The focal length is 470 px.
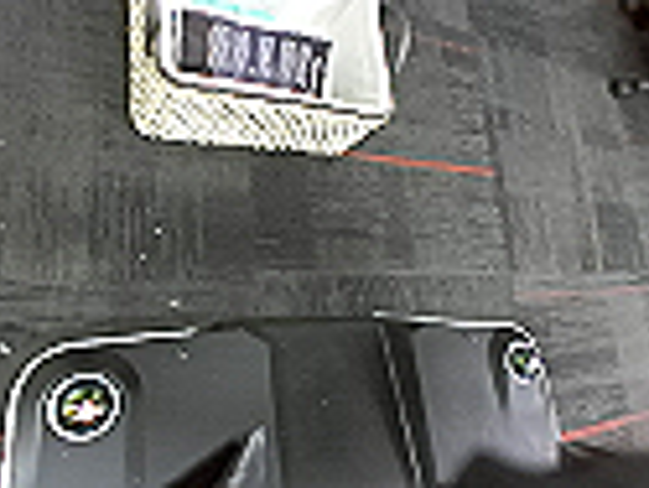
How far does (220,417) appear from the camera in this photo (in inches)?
17.80

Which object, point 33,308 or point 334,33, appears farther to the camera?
point 334,33

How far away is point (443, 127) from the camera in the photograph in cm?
110.0

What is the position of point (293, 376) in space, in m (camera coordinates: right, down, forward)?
(-0.036, 0.155, 0.538)

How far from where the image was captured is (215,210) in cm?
78.7

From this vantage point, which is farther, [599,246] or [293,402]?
[599,246]

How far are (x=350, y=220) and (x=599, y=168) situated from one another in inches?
35.65

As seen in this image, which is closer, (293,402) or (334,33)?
(293,402)

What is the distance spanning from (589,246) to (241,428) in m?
1.154

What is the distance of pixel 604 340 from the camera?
47.82 inches

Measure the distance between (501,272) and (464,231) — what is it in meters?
0.137

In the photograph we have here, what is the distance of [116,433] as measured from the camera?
397 mm

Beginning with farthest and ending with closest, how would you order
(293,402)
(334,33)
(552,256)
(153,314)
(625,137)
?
(625,137) > (552,256) > (334,33) > (153,314) > (293,402)

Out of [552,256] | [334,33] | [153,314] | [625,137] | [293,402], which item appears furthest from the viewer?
[625,137]

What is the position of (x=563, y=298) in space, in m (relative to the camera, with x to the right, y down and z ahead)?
(0.601, 0.138, 1.170)

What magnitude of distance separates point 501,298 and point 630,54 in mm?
1158

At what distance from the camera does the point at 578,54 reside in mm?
1457

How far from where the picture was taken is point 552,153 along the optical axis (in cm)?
128.2

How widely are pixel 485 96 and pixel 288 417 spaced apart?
39.30 inches

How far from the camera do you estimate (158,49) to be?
2.026ft

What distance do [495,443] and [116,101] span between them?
75.2 cm

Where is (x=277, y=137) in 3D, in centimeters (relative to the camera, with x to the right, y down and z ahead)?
(-8.2, -18.5, 81.7)

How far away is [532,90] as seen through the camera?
1.299m
